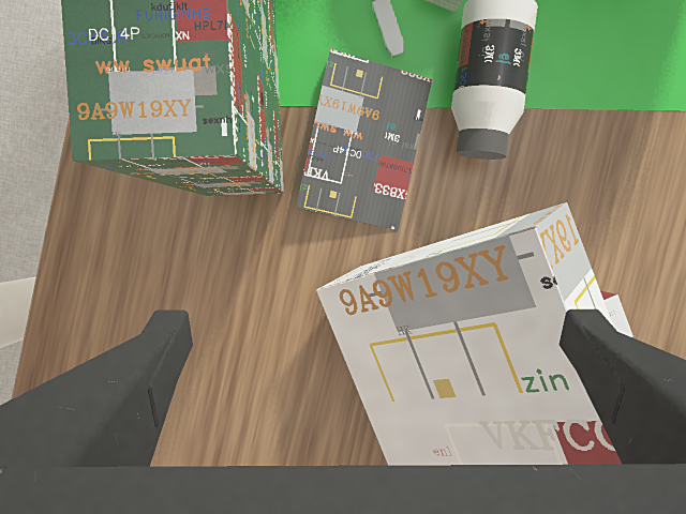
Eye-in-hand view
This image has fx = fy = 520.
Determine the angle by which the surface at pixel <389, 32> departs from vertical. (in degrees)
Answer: 89 degrees
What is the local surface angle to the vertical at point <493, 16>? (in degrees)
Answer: 66 degrees
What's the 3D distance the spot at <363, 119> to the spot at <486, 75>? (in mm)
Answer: 78 millimeters
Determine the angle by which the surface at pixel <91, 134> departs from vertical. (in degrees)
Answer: 90 degrees
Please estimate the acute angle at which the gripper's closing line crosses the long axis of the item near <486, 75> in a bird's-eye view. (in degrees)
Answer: 83 degrees
